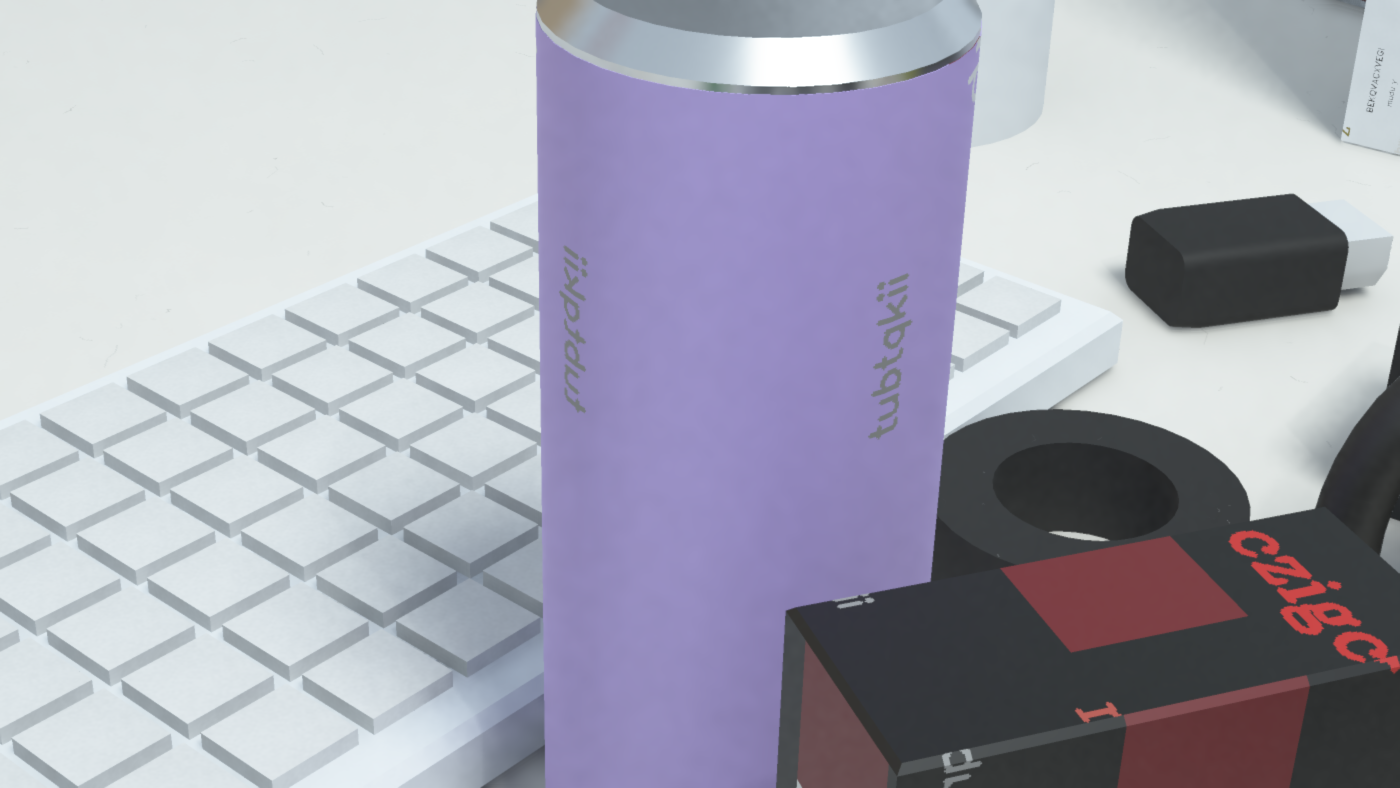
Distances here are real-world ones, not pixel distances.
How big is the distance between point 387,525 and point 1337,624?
0.184 m

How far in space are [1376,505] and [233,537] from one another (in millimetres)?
185

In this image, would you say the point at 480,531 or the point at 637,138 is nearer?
the point at 637,138

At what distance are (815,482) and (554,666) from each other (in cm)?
5.3

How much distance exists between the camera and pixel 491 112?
1.865ft

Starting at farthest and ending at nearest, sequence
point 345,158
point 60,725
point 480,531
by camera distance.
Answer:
1. point 345,158
2. point 480,531
3. point 60,725

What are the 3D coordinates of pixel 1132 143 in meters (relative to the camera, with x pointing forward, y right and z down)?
(0.561, 0.112, -0.065)

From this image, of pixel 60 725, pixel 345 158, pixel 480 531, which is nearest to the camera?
pixel 60 725

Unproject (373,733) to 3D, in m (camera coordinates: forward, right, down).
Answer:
(0.321, -0.048, 0.050)

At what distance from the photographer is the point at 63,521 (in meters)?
0.363

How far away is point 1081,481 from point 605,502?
0.148 meters

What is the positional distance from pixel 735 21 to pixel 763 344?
37 mm

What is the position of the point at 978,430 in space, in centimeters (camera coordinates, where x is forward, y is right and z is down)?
(39.3, 5.0, 0.7)

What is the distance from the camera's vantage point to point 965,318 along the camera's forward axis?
436mm

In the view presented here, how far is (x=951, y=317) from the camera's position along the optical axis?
0.886 ft

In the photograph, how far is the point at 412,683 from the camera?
0.327 meters

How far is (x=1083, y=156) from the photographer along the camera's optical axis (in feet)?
1.813

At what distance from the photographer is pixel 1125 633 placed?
225 mm

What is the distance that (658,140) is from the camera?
9.51 inches

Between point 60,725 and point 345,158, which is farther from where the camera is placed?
point 345,158

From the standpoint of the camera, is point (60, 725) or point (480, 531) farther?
point (480, 531)

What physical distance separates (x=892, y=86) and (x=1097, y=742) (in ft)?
0.248

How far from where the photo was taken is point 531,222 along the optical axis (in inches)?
18.51
